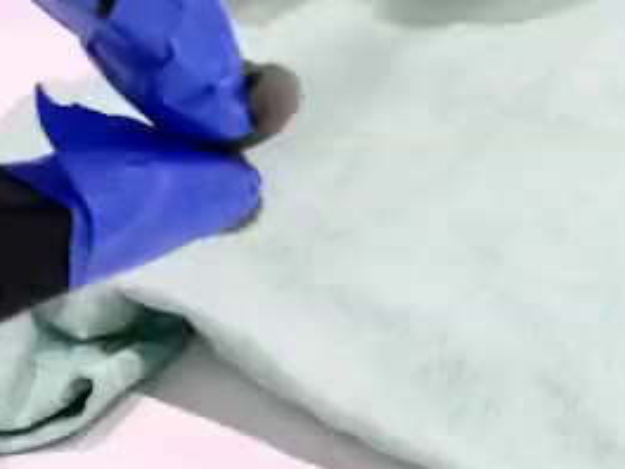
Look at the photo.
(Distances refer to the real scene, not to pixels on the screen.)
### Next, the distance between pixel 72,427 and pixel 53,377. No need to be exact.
12 millimeters

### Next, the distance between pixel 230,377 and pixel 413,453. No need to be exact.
39 millimeters

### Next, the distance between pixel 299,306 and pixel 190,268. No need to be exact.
25 millimeters

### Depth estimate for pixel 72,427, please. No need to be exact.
About 161 millimeters.

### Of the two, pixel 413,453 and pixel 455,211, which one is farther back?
Pixel 455,211 is farther.

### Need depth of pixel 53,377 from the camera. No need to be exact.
About 170 millimeters.

